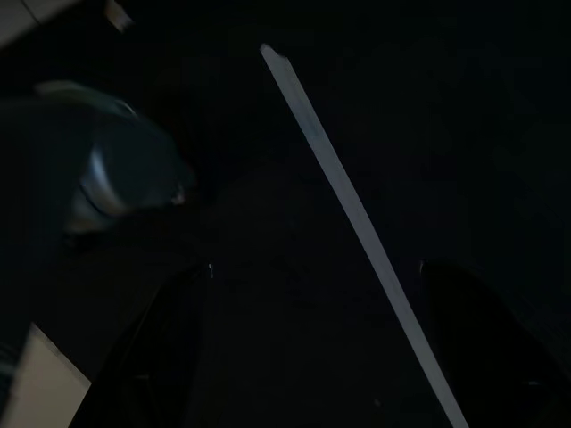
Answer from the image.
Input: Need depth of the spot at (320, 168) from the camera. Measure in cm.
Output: 64.8 centimeters
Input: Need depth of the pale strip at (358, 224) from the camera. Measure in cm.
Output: 67.1 centimeters
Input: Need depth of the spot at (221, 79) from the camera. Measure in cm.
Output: 60.2 centimeters
